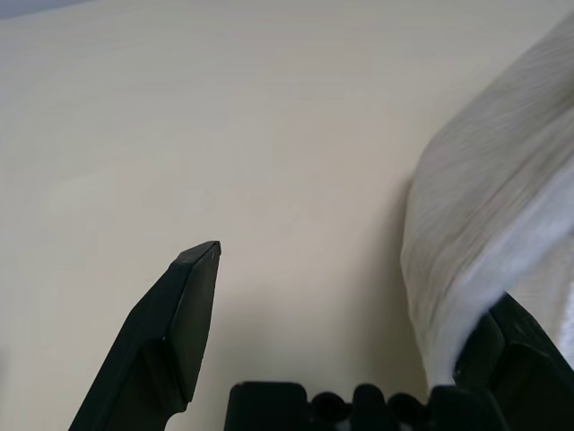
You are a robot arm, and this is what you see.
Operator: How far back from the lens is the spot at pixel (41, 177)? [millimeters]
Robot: 329 millimeters, roughly.
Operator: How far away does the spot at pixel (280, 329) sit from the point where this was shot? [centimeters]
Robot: Around 19.8 centimeters.
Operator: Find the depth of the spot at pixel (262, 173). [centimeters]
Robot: The depth is 29.4 centimeters.
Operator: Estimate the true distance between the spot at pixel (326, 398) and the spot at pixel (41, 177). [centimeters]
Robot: That's roughly 36.2 centimeters.
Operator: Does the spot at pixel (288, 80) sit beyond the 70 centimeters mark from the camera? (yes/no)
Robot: no
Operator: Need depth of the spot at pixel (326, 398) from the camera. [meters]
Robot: 0.065 meters from the camera.
